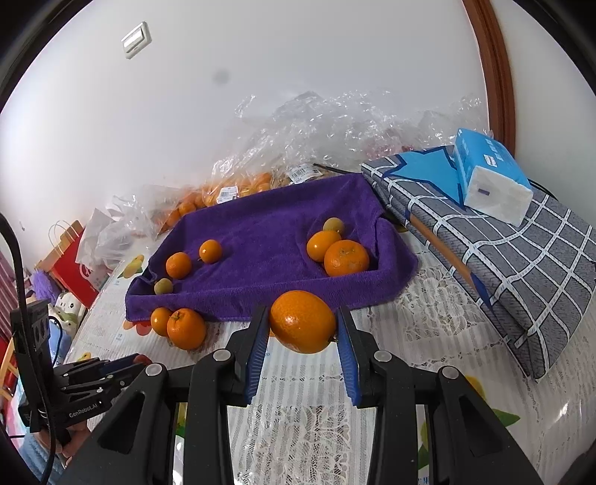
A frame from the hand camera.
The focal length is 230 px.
What depth would a depth sensor at the camera report for the purple towel at 261,231? Answer in cm. Round it. Just the number.
=> 33
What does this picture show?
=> A black gripper holds an orange fruit above a table with a purple cloth, more fruit, plastic bags, a tissue pack and a folded grey checked cloth.
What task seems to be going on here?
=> Fruit seems to be being picked up and moved with a gripper.
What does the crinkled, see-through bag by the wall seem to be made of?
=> It seems to be made of clear plastic.
Say which is more distant from the camera: the blue tissue pack at 488,175 or the point at 436,158.
=> point at 436,158
